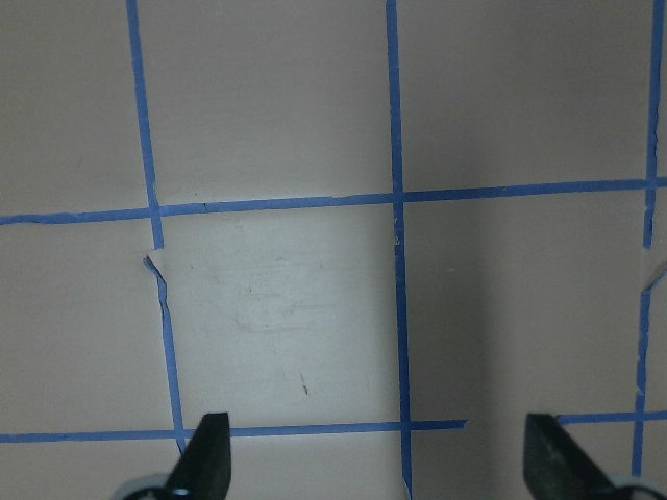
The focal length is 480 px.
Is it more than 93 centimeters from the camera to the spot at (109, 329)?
No
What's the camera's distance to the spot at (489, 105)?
45.2 centimeters
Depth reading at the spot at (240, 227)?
47.7 centimeters
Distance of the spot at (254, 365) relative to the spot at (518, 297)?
27.6 centimeters
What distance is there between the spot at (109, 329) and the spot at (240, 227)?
17.5 centimeters
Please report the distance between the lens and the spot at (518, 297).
48.1 centimeters
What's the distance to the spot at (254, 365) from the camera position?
50.0 centimeters
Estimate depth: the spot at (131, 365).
50.4 centimeters
